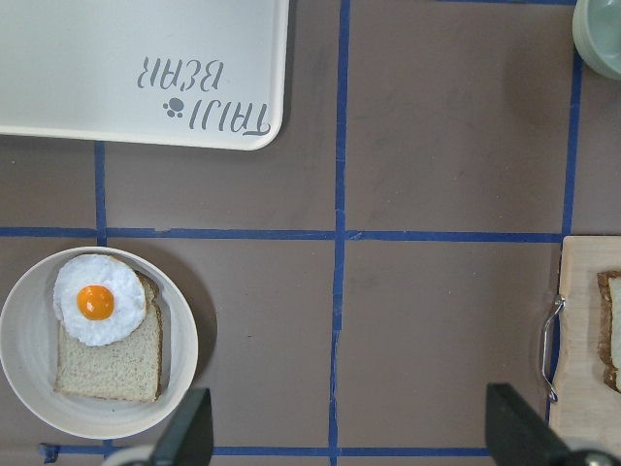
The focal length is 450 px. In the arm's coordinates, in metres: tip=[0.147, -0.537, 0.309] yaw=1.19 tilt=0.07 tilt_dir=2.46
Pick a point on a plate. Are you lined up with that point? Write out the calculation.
Plate: pixel (29, 324)
Spot straight below the gripper: (319, 275)
Error right in the image: about -0.296 m
Error up in the image: about -0.043 m
Image right, in the arm's axes = (cos(yaw), sin(yaw)) = (cos(1.19), sin(1.19)) = (0.372, 0.928)
Image up, in the arm's axes = (-sin(yaw), cos(yaw)) = (-0.928, 0.372)
Move = error right * image right + error up * image up = -0.296 * (0.372, 0.928) + (-0.043) * (-0.928, 0.372) = (-0.070, -0.291) m
New position = tip + move = (0.147, -0.537) + (-0.070, -0.291) = (0.077, -0.828) m
Length of the move = sqrt((-0.070)^2 + (-0.291)^2) = 0.299 m
Lined up (within 0.02 m)? 0.299 >= 0.02, so no
